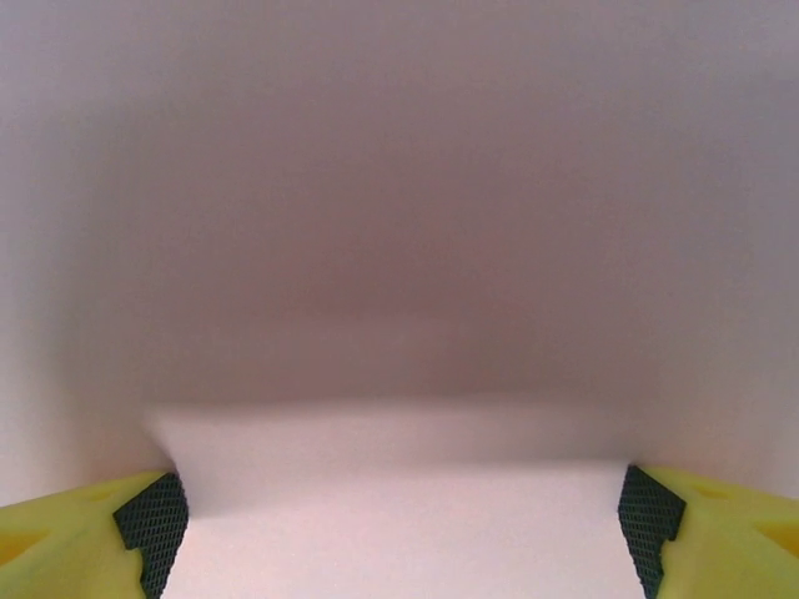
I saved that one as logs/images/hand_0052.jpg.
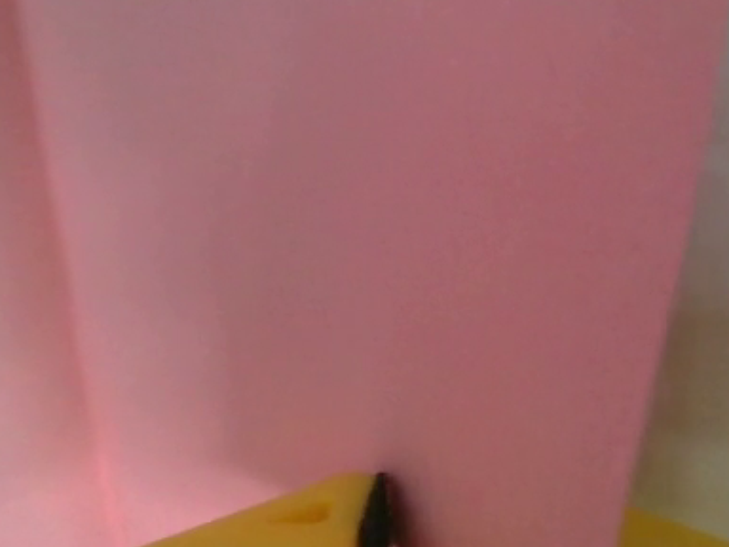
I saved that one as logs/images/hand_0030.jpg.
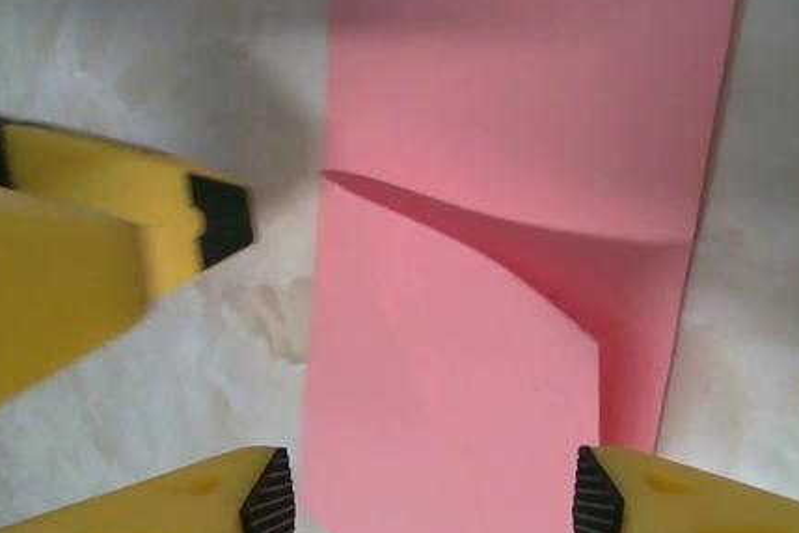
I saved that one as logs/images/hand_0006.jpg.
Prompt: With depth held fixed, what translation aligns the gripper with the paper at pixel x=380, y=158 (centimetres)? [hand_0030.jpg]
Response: left 0.8, up 4.3

